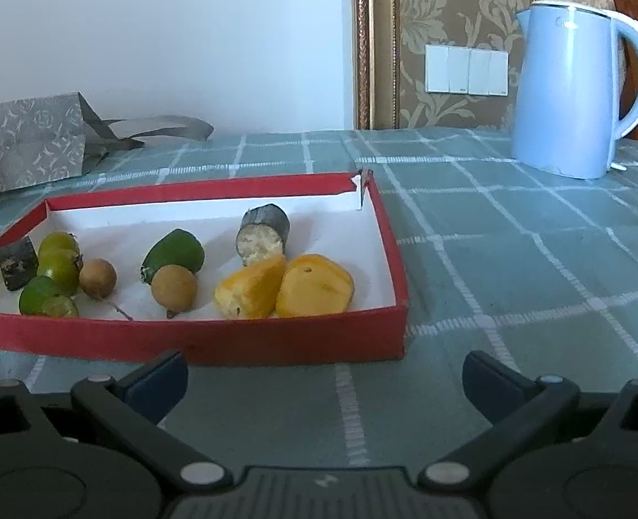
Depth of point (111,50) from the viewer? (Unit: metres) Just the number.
0.685
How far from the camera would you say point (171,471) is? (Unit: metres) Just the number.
0.057
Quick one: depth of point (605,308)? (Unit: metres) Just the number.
0.236
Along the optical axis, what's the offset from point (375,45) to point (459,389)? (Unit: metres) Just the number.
-0.464
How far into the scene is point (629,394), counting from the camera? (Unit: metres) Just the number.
0.067
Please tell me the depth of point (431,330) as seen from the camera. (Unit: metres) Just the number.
0.231
